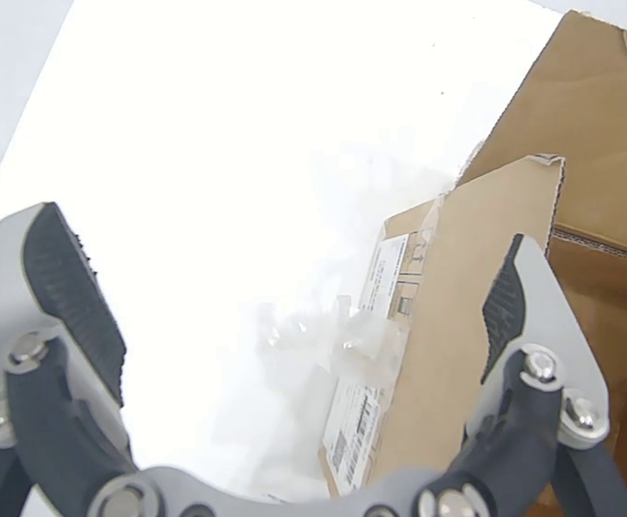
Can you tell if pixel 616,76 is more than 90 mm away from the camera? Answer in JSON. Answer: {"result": true}
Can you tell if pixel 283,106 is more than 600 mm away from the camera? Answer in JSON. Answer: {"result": false}
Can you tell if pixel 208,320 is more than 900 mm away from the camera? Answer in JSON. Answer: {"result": false}
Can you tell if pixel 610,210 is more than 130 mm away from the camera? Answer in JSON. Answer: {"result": true}
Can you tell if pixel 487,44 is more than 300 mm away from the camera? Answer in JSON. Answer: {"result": true}
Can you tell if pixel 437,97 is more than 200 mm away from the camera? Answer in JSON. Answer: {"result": true}
